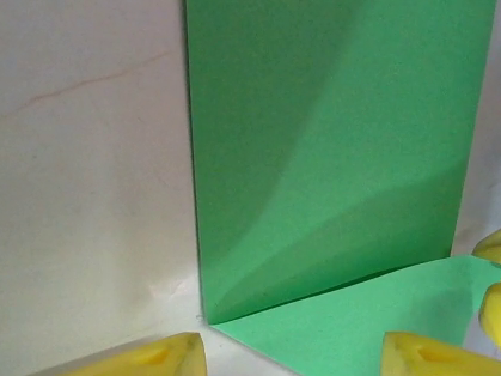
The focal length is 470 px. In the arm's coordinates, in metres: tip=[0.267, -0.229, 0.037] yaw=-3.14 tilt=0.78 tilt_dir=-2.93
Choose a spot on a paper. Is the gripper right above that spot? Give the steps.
Paper: pixel (325, 337)
Where the gripper would land: (229, 314)
Gap right in the picture ≈ 0.032 m
Gap up in the picture ≈ -0.021 m
Picture right, in the arm's axes = (cos(yaw), sin(yaw)) = (cos(-3.14), sin(-3.14)) = (-1.000, -0.002)
Picture up, in the arm's axes = (-sin(yaw), cos(yaw)) = (0.002, -1.000)
Move = gap right · picture right + gap up · picture up = 0.032 · (-1.000, -0.002) + (-0.021) · (0.002, -1.000) = (-0.032, 0.021) m
Goal = tip + move = (0.267, -0.229) + (-0.032, 0.021) = (0.235, -0.208) m
Distance to move = √((-0.032)² + 0.021²) = 0.038 m
Lined up (within 0.02 m)? 0.038 ≥ 0.02, so no
